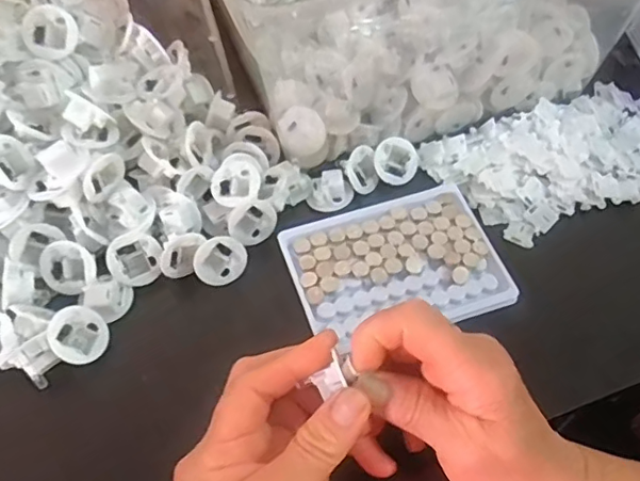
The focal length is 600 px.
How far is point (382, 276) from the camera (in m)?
0.382
